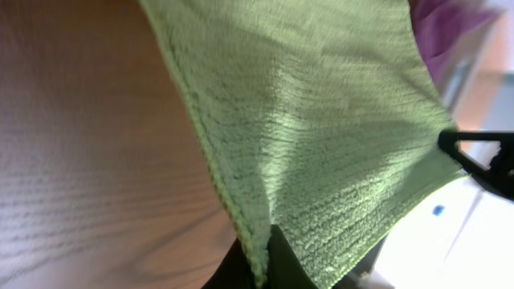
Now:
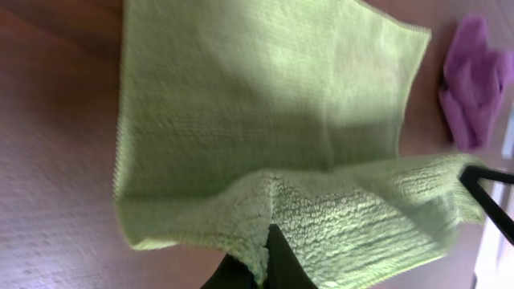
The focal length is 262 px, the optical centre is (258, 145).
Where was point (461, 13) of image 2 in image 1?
out of view
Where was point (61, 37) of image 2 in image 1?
out of view
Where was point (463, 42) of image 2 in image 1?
out of view
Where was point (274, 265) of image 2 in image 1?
on the gripper
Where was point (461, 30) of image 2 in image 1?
out of view
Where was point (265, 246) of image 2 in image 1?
on the gripper
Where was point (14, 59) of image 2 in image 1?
out of view
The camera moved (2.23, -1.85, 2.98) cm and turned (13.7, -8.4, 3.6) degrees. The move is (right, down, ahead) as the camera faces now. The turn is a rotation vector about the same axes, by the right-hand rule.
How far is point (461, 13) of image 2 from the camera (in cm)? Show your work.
Match in image 1: out of view, so can't triangulate
Depth by eye: about 39.0 cm
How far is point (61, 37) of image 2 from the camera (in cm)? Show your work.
Match in image 1: out of view, so can't triangulate
Depth by eye: about 11.6 cm
